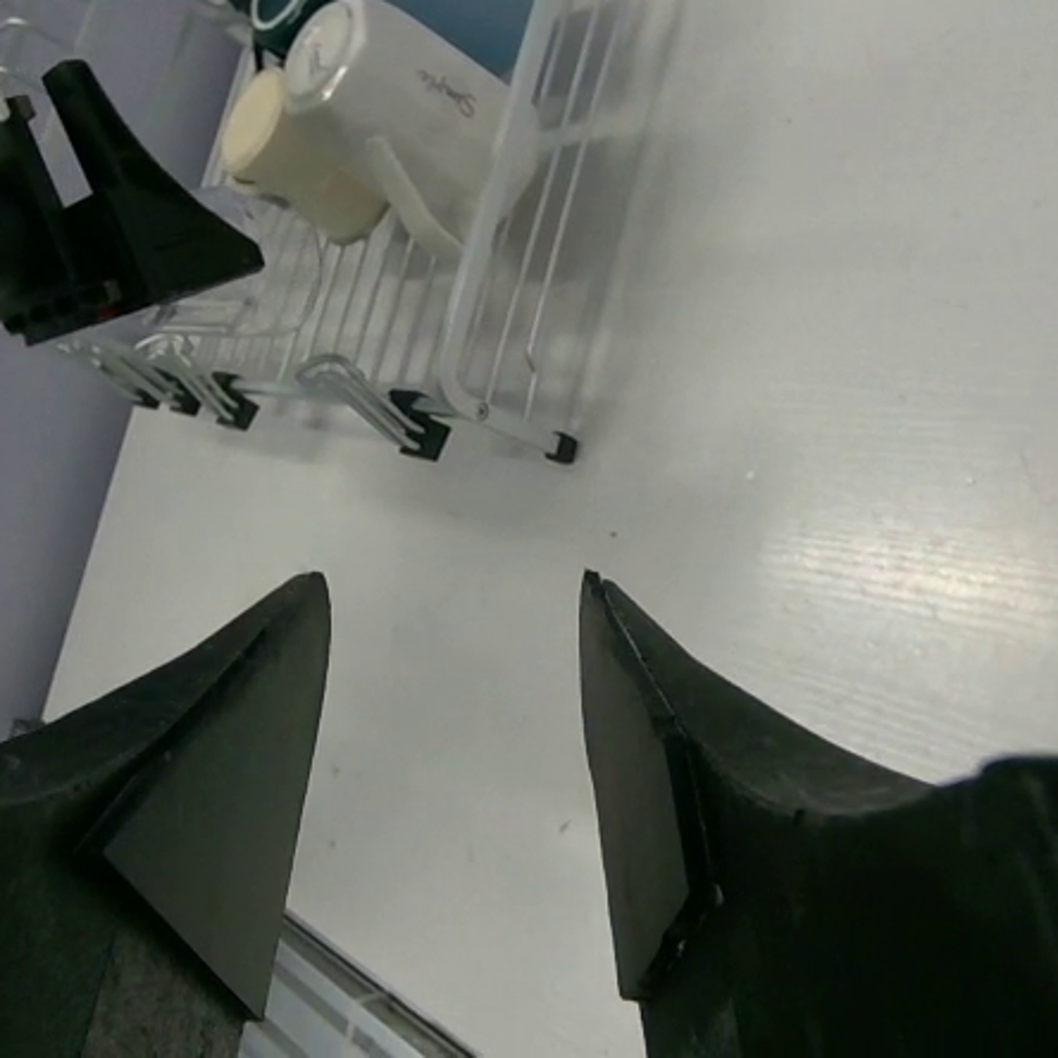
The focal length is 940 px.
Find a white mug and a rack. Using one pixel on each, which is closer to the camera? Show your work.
White mug: at (399, 103), depth ≈ 41.9 cm
Rack: at (413, 341), depth ≈ 58.5 cm
Depths: 41.9 < 58.5
Closer to the camera: white mug
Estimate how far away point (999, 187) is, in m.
0.361
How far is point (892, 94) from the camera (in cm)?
40.3
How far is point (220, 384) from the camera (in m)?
0.583
